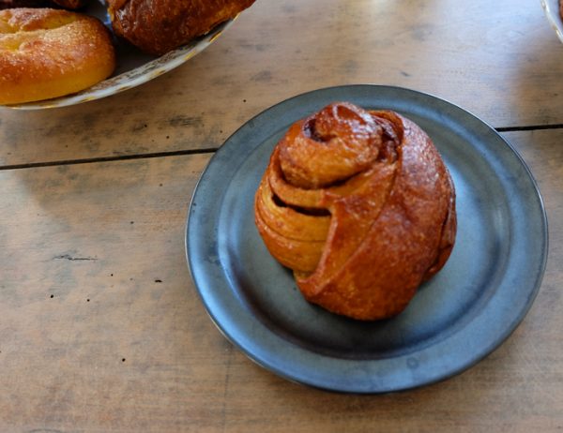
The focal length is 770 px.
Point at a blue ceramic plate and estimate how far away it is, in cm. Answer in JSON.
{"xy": [436, 307], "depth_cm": 38.2}
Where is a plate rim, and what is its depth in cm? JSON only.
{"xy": [375, 388], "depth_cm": 34.9}
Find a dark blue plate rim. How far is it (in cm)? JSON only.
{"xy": [352, 368], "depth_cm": 35.7}
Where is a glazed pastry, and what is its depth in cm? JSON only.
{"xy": [357, 210], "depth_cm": 35.4}
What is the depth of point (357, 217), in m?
0.354
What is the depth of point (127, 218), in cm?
46.5
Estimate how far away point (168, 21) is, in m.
0.481
